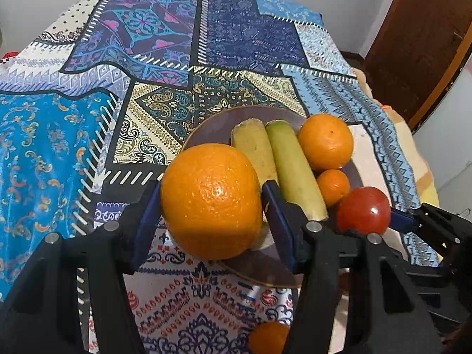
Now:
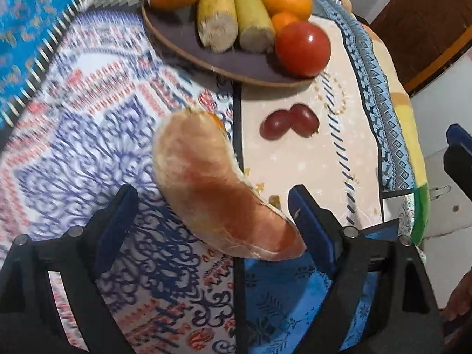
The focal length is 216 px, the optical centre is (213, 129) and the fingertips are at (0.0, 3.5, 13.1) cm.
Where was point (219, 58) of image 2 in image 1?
[271, 253]
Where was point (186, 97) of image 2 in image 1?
[250, 303]
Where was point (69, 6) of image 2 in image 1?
[80, 190]
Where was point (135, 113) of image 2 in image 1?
[207, 328]
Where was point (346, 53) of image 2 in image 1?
[378, 167]
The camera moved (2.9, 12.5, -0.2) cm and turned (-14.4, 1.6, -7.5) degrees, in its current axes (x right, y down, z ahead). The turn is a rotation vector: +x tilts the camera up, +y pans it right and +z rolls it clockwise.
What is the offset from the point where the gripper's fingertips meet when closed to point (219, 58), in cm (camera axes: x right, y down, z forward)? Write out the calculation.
Match in image 1: (271, 253)
Lens distortion: too large to triangulate
Estimated depth ≈ 16.8 cm
Right of the camera ≈ 0.4 cm
Down from the camera ≈ -5.7 cm
Offset = (right, down, depth) - fingertips = (0.4, -5.7, 16.8) - (0.0, 3.5, 13.1) = (0.4, -9.2, 3.7) cm
Is that point where the fingertips would close? no
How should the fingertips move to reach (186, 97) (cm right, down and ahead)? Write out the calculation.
Match in image 1: (250, 303)
Lens distortion: too large to triangulate
Estimated depth ≈ 15.7 cm
Right of the camera = (x - centre x) × depth / focal length = (186 - 213) × 15.7 / 216 = -2.0 cm
Down from the camera = (y - centre y) × depth / focal length = (97 - 129) × 15.7 / 216 = -2.3 cm
Offset = (right, down, depth) - fingertips = (-2.0, -2.3, 15.7) - (0.0, 3.5, 13.1) = (-2.0, -5.8, 2.6) cm
Is that point where the fingertips would close? no
